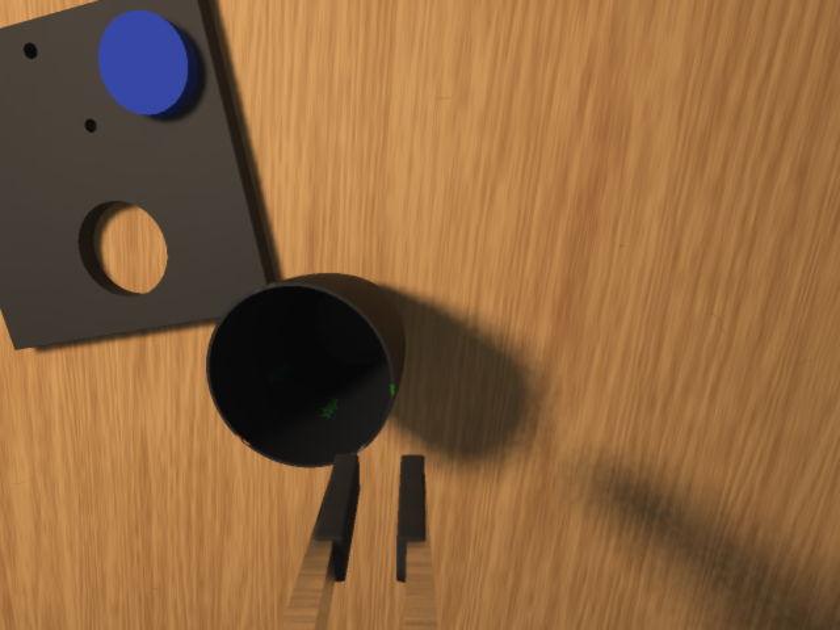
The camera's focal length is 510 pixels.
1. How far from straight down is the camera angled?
15°
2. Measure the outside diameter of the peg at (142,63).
0.044 m
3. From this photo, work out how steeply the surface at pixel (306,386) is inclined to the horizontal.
80°
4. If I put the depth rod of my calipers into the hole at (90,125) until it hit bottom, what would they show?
0.005 m
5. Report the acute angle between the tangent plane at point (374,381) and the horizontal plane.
78°
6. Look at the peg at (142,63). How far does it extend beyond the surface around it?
0.008 m
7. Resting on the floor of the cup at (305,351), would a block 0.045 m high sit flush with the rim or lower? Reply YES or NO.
YES
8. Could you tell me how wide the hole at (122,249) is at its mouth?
0.050 m
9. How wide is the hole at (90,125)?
0.007 m
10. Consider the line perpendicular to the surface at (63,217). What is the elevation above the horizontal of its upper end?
90°
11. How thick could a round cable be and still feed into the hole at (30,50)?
0.007 m
